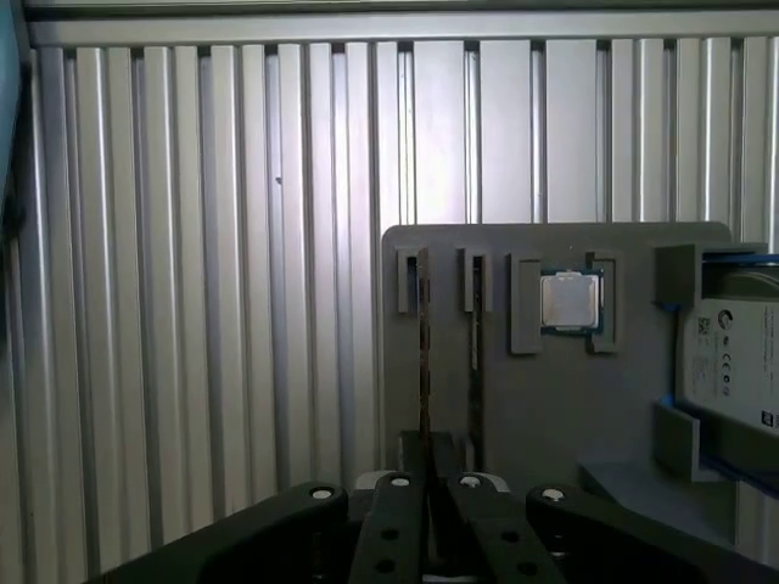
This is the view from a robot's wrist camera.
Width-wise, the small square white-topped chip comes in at 32 millimetres.
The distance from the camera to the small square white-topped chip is 273 millimetres.
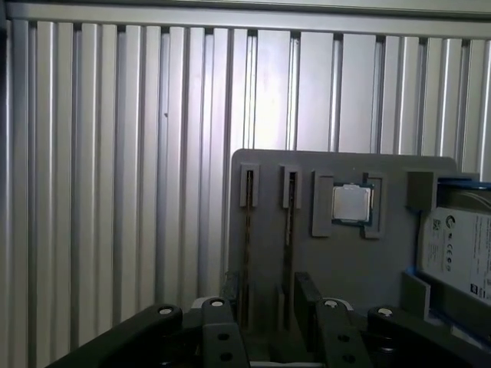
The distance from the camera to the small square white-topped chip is 265 millimetres.
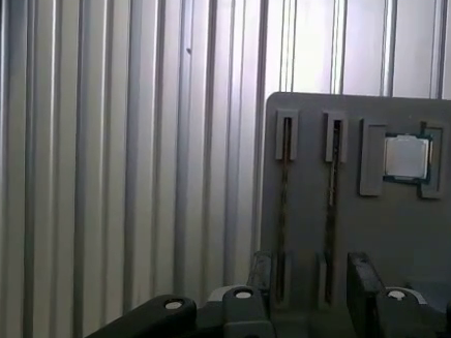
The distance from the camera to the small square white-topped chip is 305 millimetres.
